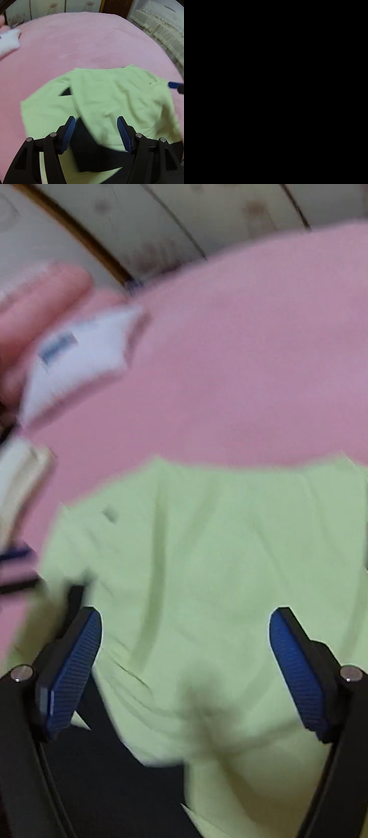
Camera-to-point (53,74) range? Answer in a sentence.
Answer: The range from the camera to point (53,74) is 28.5 cm.
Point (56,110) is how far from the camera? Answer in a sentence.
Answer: In this image, the depth of point (56,110) is roughly 22.4 cm.
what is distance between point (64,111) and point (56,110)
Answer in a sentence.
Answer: Going straight from point (64,111) to point (56,110) covers 2.5 cm.
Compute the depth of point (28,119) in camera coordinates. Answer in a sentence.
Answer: The distance between the lens and point (28,119) is 20.2 cm.
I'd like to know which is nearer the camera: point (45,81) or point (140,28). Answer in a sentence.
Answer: Point (45,81) and point (140,28) differ in depth, and the closer of them is point (45,81).
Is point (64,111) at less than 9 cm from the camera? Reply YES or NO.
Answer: NO
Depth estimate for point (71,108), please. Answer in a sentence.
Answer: Relative to the camera, point (71,108) sits at a depth of 23.2 cm.
